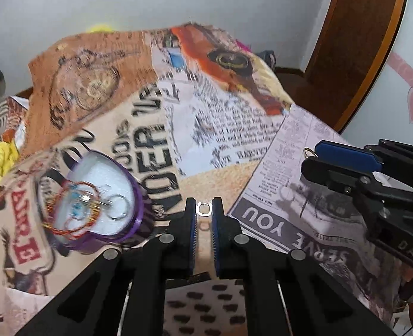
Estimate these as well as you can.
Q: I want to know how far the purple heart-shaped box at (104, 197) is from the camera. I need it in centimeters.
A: 14.5 cm
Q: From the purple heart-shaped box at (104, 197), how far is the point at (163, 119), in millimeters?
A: 127 mm
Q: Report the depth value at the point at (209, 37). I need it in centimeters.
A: 53.9 cm
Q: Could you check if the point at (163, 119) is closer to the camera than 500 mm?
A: Yes
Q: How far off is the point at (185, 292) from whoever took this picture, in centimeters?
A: 11.9 cm
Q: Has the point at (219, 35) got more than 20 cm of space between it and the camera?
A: Yes
